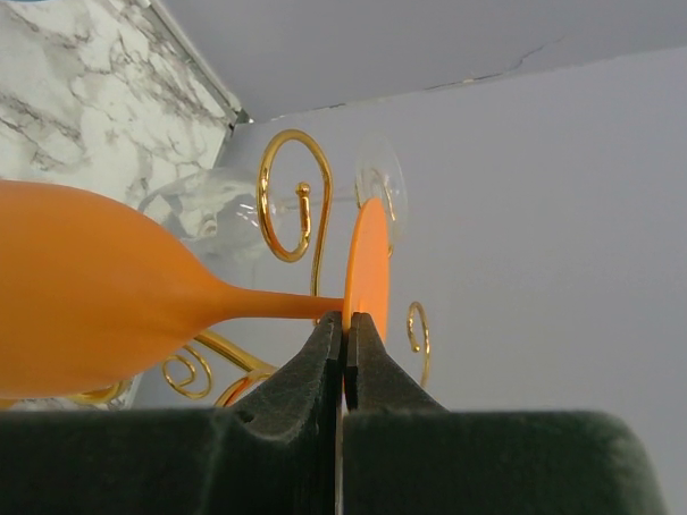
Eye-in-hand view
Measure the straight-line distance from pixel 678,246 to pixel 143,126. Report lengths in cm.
56.0 cm.
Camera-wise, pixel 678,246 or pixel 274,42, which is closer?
Pixel 678,246.
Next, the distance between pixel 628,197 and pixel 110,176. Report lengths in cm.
52.3 cm.
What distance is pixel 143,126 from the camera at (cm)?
56.2 cm.
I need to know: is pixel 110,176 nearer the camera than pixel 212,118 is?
Yes.
